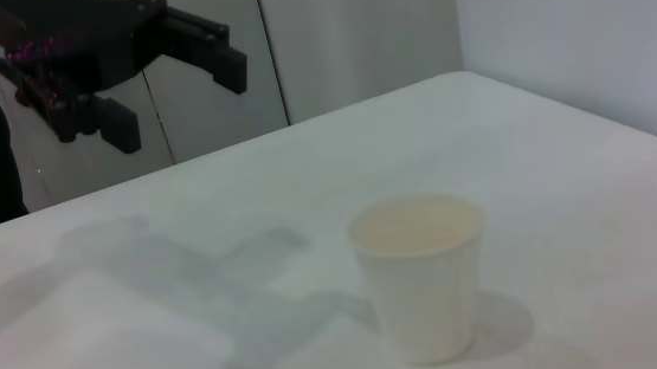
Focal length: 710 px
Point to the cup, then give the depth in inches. (419, 276), 14 inches
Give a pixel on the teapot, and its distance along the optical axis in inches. I don't see a teapot.
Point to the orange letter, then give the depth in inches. There isn't an orange letter in this view.
